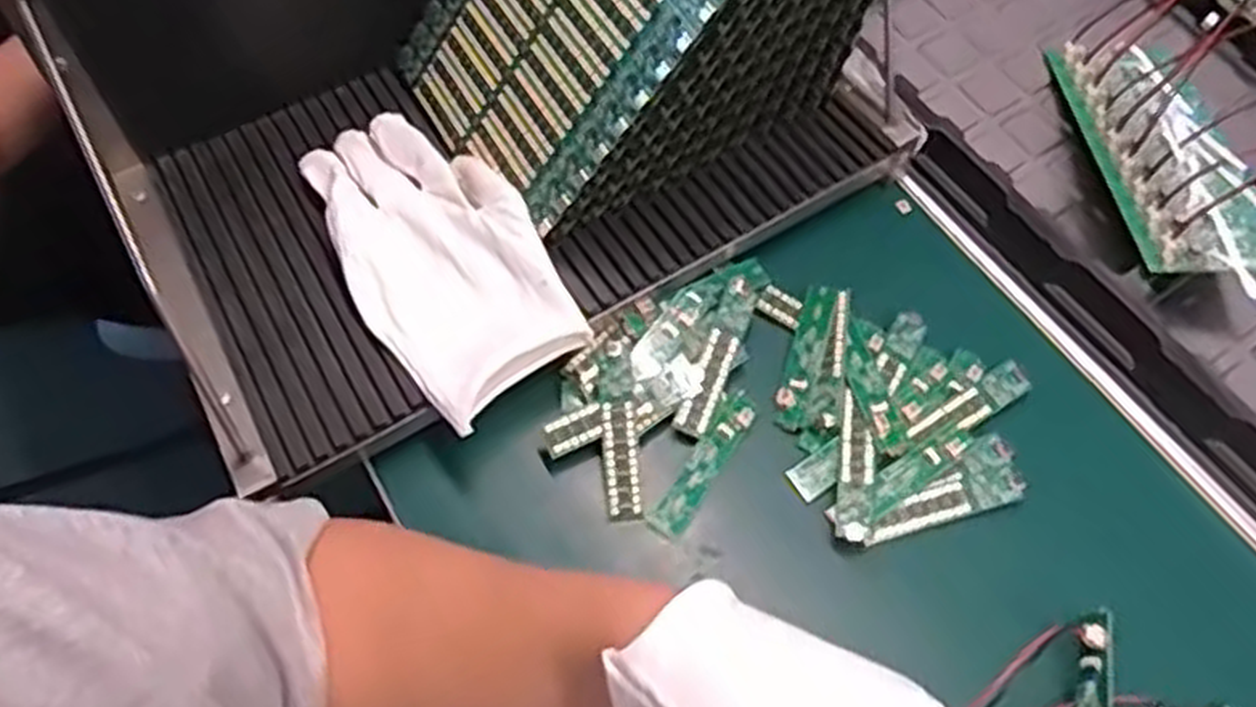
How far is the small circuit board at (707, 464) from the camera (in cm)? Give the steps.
Opposite edges: (749, 398), (658, 533)
Actual size ≈ 8.2 cm
Apparent size = √((749 - 658)² + (533 - 398)²) = 163 px
Focal length ≈ 970 px
Distance = focal length × actual size / apparent size = 970 × 8.2 / 163 = 48.8 cm
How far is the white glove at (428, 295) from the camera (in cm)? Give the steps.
Opposite edges: (371, 120), (520, 382)
Actual size ≈ 15.6 cm
Apparent size = √((520 - 371)² + (382 - 120)²) = 301 px
Distance = focal length × actual size / apparent size = 970 × 15.6 / 301 = 50.3 cm
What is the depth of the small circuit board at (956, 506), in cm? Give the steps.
Opposite edges: (871, 530), (1027, 485)
Actual size ≈ 7.9 cm
Apparent size = √((1027 - 871)² + (530 - 485)²) = 162 px
Distance = focal length × actual size / apparent size = 970 × 7.9 / 162 = 47.3 cm
